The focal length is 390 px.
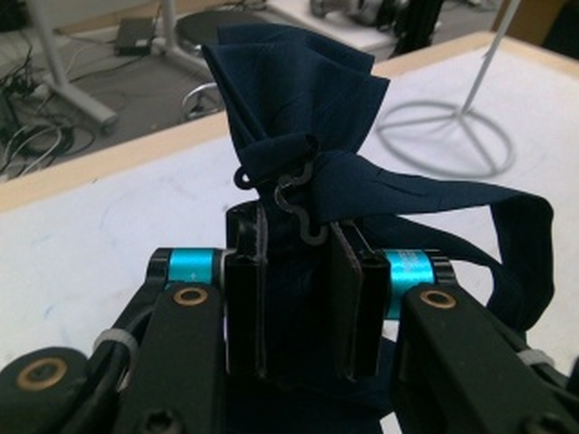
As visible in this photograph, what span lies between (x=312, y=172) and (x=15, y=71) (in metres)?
2.17

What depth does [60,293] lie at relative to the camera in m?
0.25

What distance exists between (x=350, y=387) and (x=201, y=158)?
1.015 feet

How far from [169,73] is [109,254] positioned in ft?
5.87

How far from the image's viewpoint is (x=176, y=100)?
1.69 metres

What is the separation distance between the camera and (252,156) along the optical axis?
87mm

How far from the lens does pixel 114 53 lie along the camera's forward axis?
1.97 metres

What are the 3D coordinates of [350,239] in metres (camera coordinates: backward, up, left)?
(-0.087, -0.005, -0.013)

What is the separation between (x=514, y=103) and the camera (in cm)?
49.0

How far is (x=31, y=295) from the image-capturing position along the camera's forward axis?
0.816 feet

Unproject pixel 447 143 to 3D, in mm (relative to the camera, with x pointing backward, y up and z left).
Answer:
(-418, 75, -161)

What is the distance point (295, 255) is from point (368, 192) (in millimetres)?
22

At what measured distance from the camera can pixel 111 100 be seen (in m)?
1.65

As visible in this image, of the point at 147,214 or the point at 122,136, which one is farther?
the point at 122,136

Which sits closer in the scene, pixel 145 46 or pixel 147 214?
pixel 147 214

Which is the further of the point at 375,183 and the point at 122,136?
the point at 122,136

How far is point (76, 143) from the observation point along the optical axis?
4.607 ft
